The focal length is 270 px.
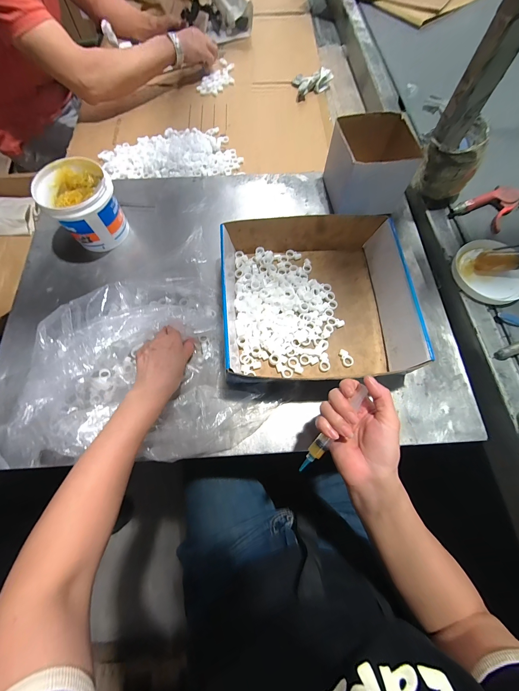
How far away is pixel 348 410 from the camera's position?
1.015ft

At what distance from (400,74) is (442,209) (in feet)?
2.797

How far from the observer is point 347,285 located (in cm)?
52.1

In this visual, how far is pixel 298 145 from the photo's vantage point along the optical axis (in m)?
0.749

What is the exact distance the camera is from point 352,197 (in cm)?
54.4

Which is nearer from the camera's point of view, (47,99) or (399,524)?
(399,524)

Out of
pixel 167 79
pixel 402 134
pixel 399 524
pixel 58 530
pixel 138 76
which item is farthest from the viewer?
pixel 167 79

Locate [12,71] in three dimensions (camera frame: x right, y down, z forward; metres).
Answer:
(-0.702, -0.779, 0.775)

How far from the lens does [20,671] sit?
200 mm

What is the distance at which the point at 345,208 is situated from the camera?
1.876 ft

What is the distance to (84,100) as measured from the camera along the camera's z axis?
0.719 meters

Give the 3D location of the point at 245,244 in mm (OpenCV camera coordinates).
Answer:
(-27, -193, 521)

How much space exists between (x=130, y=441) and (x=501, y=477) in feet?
1.859

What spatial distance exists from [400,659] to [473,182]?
5.443 feet

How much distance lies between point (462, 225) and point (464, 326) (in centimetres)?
23.4

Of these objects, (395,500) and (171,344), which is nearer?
(395,500)

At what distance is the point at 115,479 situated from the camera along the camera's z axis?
0.311 metres

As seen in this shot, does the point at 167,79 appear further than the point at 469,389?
Yes

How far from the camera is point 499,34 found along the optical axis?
1.262ft

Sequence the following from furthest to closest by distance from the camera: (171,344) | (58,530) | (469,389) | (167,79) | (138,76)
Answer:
(167,79), (138,76), (469,389), (171,344), (58,530)

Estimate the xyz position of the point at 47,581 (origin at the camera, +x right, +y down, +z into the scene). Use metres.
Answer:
(-0.186, 0.207, 0.239)

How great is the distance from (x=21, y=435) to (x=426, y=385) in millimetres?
582

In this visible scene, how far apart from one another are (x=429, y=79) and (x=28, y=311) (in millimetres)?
1437
